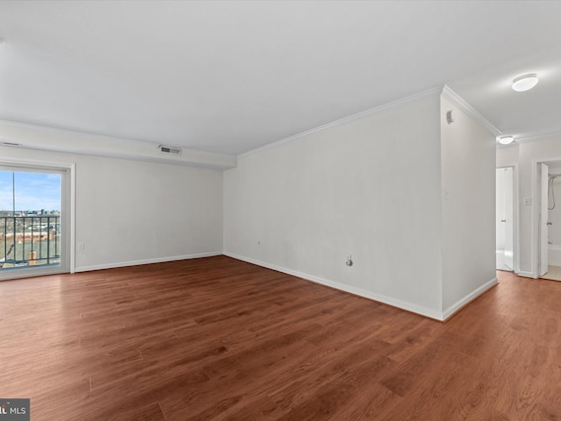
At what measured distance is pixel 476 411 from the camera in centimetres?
155

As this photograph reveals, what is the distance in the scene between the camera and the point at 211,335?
96.0 inches

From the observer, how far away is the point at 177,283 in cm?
418

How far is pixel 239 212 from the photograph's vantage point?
632cm

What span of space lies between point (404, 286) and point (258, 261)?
3.21 metres

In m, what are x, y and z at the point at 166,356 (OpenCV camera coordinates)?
(-0.95, 1.21, 2.09)

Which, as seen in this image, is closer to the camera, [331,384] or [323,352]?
[331,384]

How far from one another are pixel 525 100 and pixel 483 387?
3.28 meters

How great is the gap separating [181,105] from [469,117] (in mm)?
3847

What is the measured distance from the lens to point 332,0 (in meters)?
1.65

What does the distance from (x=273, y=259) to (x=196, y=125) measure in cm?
290

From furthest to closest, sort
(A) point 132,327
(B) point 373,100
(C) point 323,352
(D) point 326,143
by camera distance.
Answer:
(D) point 326,143 → (B) point 373,100 → (A) point 132,327 → (C) point 323,352

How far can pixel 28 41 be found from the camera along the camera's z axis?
2.06 m

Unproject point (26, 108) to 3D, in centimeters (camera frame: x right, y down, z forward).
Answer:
(-345, -138, 340)

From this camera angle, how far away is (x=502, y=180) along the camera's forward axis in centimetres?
619

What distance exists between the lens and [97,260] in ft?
16.6

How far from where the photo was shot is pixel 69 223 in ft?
15.8

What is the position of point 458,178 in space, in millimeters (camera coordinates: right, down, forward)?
(2197, -388, 3153)

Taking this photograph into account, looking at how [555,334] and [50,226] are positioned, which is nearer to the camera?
[555,334]

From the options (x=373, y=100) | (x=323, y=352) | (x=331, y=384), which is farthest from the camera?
(x=373, y=100)

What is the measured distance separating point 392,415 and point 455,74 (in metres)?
2.95

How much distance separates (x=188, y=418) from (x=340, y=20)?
2.76m
